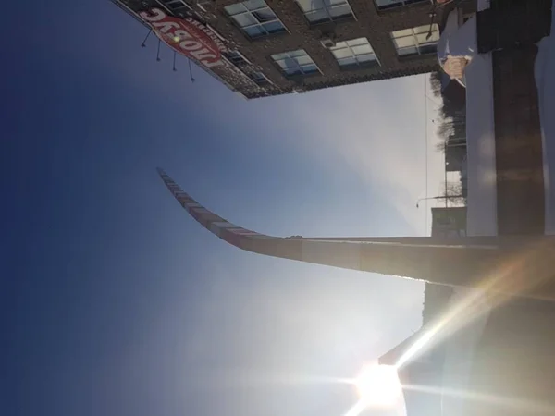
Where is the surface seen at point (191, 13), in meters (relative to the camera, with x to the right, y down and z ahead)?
(-3.57, -8.12, 17.36)

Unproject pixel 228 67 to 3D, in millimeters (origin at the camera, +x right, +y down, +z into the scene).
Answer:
(-2579, -7305, 21688)

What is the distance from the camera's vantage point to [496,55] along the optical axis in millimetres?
10766

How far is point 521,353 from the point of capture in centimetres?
668

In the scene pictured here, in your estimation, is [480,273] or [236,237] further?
[236,237]

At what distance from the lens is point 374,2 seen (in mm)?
16703

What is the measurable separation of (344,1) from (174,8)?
7.05 meters

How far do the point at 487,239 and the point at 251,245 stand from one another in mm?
6126

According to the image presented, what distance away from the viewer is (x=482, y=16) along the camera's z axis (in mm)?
11016

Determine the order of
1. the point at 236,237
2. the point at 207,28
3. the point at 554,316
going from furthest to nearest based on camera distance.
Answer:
the point at 207,28 > the point at 236,237 > the point at 554,316

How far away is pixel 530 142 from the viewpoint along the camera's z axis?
9859 mm

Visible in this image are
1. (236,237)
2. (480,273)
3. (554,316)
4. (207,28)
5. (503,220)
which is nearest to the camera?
(480,273)

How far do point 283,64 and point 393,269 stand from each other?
1829 centimetres

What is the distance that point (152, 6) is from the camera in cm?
1712

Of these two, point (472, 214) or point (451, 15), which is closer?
point (472, 214)

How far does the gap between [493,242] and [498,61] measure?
7851mm

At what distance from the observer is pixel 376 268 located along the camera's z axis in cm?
576

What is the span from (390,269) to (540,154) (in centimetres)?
645

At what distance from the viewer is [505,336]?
6.81 meters

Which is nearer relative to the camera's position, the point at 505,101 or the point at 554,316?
the point at 554,316

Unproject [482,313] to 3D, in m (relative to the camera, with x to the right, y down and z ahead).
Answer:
(3.75, 1.94, 7.62)

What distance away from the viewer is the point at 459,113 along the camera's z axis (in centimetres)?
2908

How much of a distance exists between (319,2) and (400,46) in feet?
15.8
